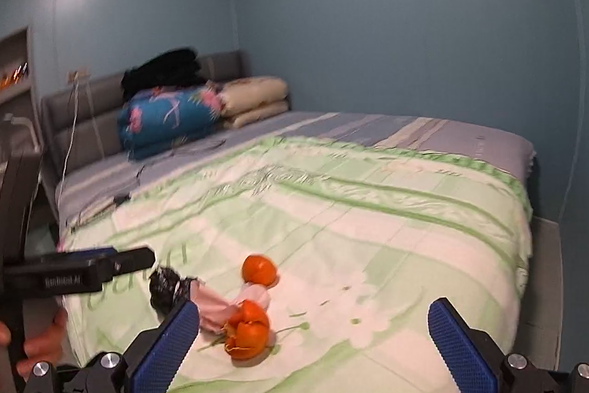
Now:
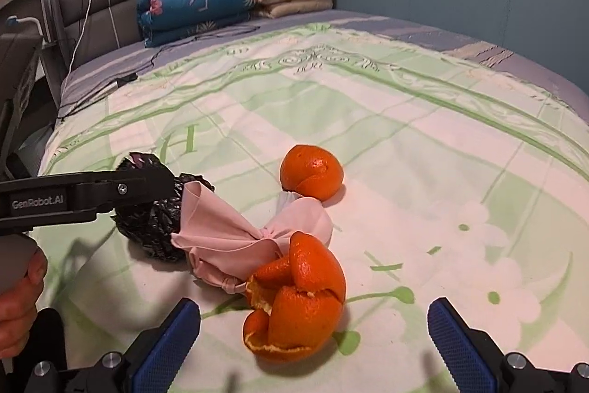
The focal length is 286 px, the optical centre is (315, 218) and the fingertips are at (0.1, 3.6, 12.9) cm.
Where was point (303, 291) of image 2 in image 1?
[247, 322]
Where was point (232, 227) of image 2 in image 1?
[217, 301]
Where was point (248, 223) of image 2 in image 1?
[225, 299]
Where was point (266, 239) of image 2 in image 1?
[233, 305]
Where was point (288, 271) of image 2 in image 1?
[241, 317]
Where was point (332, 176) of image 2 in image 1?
[271, 271]
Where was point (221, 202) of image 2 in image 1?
[210, 289]
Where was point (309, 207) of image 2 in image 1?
[256, 289]
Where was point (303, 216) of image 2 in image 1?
[252, 293]
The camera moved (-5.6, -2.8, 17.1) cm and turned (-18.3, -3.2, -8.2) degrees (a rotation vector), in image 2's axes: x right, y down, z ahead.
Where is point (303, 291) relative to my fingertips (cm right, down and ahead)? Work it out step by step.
Same point in image 1: (247, 322)
Lens distortion: too large to triangulate
Depth by eye ≈ 12.5 cm
Right of the camera = (x − centre x) × depth ÷ focal length = (303 − 315) × 12.5 ÷ 286 = -0.5 cm
Down from the camera = (y − centre y) × depth ÷ focal length = (291 − 218) × 12.5 ÷ 286 = 3.2 cm
Offset = (right, down, depth) − fingertips = (-0.5, 3.2, 12.5) − (0.1, 3.6, 12.9) = (-0.6, -0.4, -0.4) cm
Between the fingers? yes
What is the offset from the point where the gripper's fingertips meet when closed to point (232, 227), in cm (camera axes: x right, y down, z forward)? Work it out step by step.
Same point in image 1: (217, 301)
Lens distortion: too large to triangulate
Depth by eye ≈ 15.4 cm
Right of the camera = (x − centre x) × depth ÷ focal length = (232 − 315) × 15.4 ÷ 286 = -4.5 cm
Down from the camera = (y − centre y) × depth ÷ focal length = (227 − 218) × 15.4 ÷ 286 = 0.5 cm
Offset = (right, down, depth) − fingertips = (-4.5, 0.5, 15.4) − (0.1, 3.6, 12.9) = (-4.6, -3.1, 2.5) cm
Between the fingers? no
